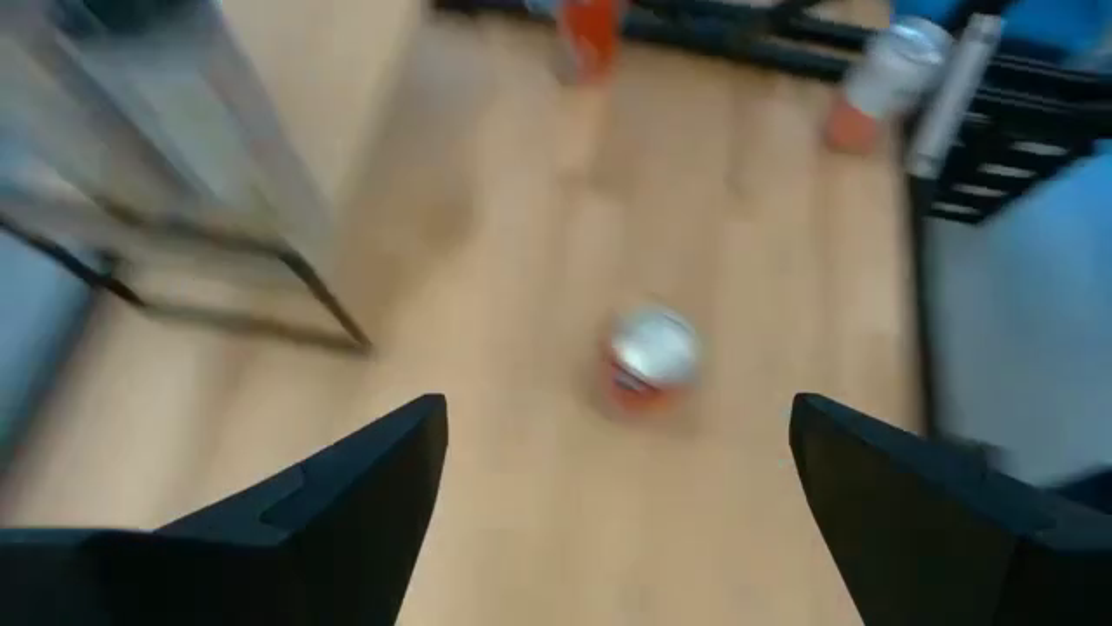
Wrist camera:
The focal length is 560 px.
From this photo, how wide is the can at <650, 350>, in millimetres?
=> 62 mm.
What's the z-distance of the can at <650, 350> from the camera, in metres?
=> 0.371 m.
